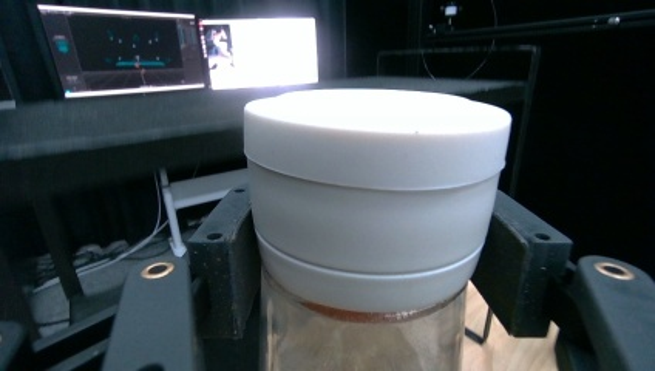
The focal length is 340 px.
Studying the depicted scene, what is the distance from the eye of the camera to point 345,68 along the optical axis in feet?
6.609

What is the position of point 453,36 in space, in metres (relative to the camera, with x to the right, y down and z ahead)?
(0.464, -0.553, 1.232)

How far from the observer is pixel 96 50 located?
1.343 meters

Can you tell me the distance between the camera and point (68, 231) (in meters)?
1.707

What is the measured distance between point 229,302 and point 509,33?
1.256 metres

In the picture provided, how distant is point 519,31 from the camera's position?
3.370 feet

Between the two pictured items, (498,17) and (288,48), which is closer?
(498,17)

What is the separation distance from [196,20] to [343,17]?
85.8cm

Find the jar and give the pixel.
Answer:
[377,192]

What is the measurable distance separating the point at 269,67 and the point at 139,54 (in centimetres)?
60.2

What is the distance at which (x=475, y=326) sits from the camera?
399mm

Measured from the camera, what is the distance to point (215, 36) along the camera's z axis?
160.9cm

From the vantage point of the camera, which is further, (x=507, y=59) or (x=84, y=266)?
(x=84, y=266)

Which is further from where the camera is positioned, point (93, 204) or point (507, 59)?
point (93, 204)

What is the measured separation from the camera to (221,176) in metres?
1.767

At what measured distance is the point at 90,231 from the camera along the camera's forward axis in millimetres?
1758

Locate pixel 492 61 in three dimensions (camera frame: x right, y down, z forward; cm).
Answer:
(58.2, -44.3, 118.0)

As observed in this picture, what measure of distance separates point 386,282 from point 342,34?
2.152m
